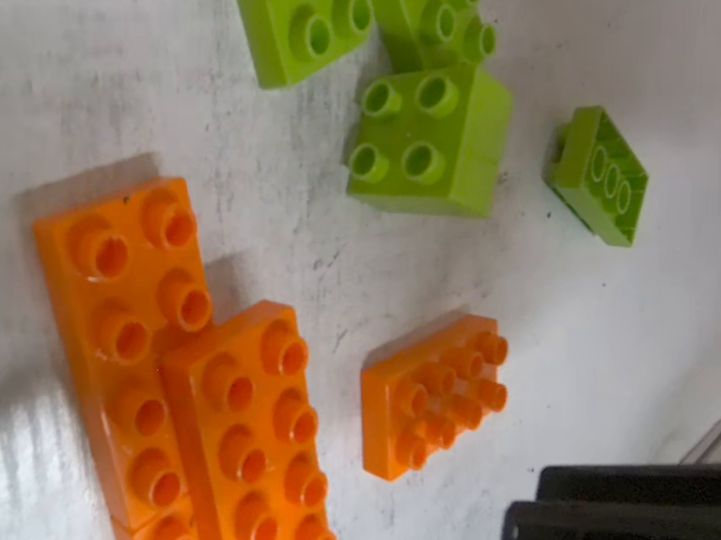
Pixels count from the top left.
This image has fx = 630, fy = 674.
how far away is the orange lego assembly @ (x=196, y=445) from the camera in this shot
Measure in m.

Close to 0.125 metres.

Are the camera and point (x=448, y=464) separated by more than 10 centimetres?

Yes

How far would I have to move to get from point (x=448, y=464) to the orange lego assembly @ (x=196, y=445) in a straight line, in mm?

It's about 136 millimetres.

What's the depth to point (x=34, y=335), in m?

0.109 metres or so.

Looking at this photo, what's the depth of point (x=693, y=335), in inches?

I'd estimate 18.1 inches.

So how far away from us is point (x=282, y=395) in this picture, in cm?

Roughly 14.0 centimetres.

